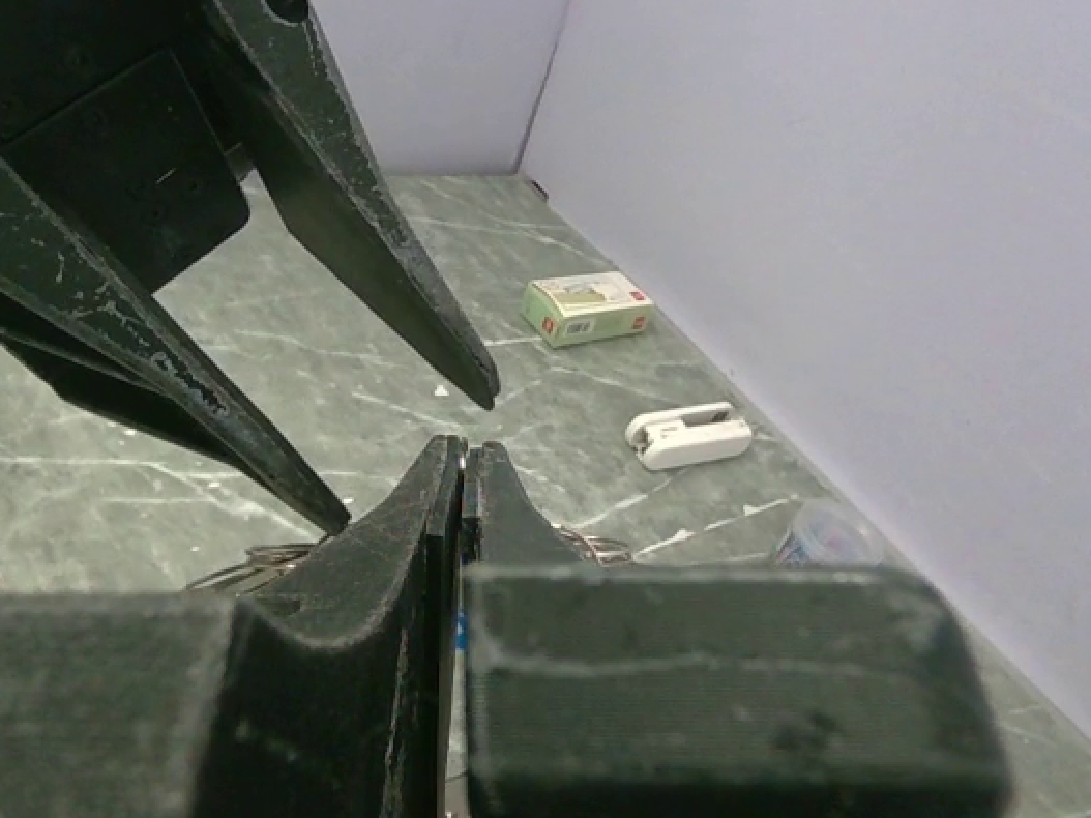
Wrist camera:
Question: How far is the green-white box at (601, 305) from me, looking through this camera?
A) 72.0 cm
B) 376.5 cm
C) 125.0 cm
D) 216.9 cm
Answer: A

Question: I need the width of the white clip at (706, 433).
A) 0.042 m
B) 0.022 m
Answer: A

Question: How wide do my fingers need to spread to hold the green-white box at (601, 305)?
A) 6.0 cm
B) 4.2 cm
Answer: A

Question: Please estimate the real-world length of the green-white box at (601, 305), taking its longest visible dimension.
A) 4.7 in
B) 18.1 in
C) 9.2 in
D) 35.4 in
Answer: A

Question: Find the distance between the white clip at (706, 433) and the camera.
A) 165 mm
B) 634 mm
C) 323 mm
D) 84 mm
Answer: B

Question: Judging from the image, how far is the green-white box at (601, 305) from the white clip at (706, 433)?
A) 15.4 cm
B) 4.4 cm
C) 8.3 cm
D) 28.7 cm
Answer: A

